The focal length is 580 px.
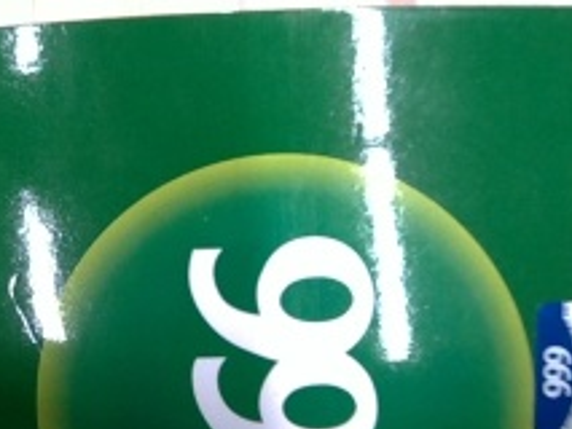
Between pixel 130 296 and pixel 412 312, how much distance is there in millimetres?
32

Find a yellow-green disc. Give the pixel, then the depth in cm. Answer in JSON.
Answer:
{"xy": [280, 285], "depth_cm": 6.7}

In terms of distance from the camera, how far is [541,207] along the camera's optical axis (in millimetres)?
72

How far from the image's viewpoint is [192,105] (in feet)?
0.216

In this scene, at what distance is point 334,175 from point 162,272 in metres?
0.022

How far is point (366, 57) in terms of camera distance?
0.221 ft

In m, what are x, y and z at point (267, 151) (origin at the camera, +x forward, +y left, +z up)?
(0.066, 0.002, 0.007)

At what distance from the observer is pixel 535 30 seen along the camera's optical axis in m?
0.071

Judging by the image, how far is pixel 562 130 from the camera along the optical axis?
7.2cm

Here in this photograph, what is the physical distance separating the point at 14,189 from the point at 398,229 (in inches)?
1.77

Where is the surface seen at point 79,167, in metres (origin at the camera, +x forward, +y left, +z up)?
(0.065, 0.024, 0.005)

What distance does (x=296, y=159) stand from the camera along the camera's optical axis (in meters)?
0.067

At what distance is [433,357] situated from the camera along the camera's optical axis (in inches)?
2.75

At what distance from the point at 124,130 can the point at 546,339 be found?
55mm

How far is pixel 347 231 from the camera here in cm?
6.8
